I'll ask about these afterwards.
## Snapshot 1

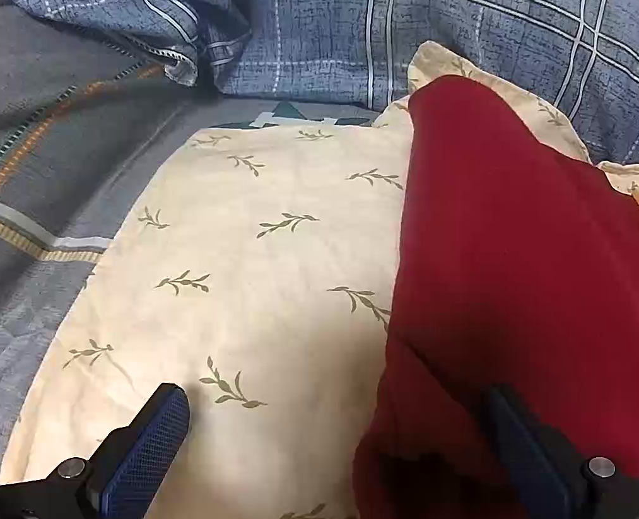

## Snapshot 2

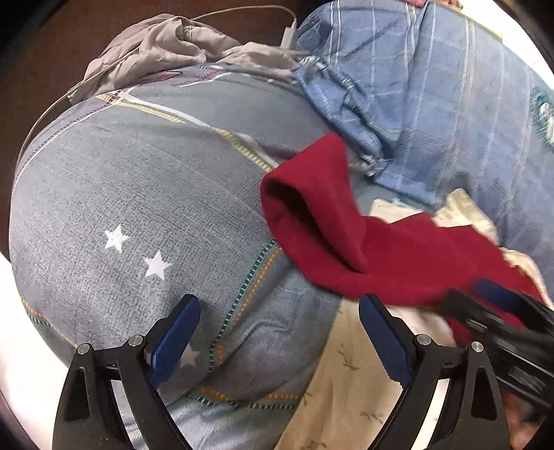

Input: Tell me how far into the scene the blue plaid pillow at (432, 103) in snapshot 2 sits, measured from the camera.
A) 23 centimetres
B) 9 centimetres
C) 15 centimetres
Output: A
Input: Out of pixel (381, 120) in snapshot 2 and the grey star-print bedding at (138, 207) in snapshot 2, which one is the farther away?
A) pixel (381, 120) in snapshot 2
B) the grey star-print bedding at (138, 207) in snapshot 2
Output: A
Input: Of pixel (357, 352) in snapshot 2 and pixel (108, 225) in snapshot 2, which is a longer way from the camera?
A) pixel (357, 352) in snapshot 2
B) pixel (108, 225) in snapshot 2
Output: A
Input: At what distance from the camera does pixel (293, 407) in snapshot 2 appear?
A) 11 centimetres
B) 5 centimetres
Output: A
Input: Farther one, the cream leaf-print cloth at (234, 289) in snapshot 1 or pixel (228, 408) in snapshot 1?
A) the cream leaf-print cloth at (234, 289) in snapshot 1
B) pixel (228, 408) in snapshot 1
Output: A
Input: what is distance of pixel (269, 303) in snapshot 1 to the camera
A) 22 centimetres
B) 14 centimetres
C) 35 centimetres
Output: B
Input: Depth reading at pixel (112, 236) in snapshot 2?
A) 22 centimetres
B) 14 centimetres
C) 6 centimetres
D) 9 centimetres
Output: D
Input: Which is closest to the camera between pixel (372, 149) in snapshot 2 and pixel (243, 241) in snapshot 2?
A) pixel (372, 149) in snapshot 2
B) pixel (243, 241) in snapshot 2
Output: B
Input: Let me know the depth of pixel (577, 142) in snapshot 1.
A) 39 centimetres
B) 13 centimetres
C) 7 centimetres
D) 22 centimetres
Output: D
